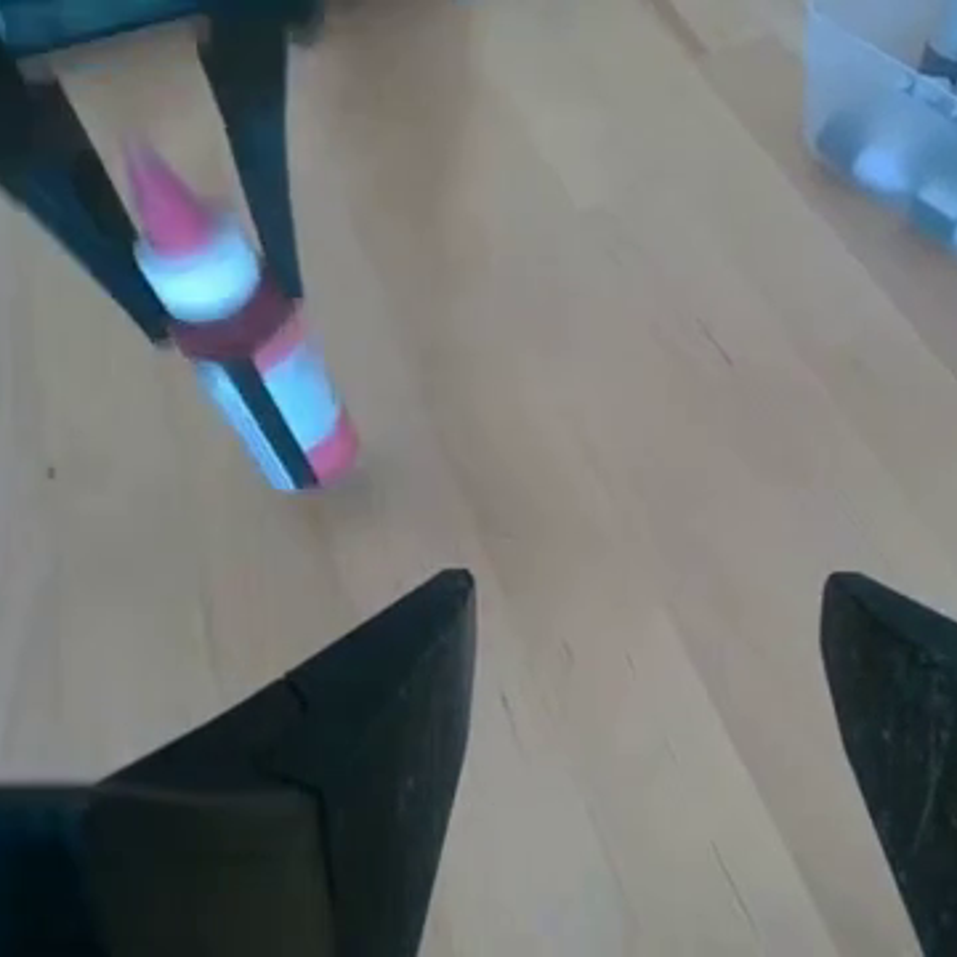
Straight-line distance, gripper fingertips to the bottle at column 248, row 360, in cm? 16.8 cm
